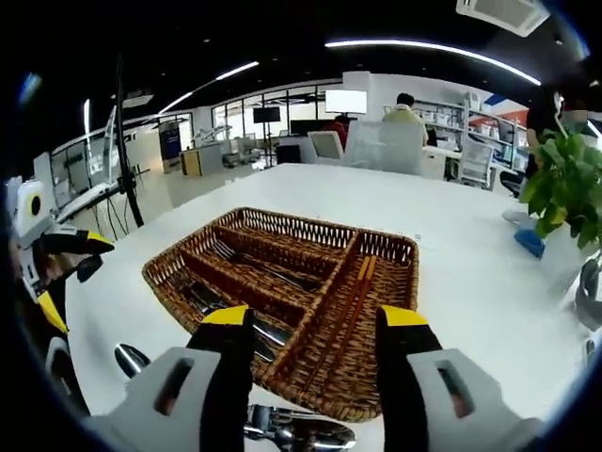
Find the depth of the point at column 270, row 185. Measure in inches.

The camera is 27.9 in from the point at column 270, row 185.

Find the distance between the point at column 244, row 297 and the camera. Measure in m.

0.229 m from the camera.

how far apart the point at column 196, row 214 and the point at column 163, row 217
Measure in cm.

Just about 13.0 cm.

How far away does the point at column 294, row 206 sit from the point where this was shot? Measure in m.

Its depth is about 0.527 m.

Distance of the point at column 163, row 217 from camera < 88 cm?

Yes

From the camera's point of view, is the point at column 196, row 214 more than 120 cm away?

No

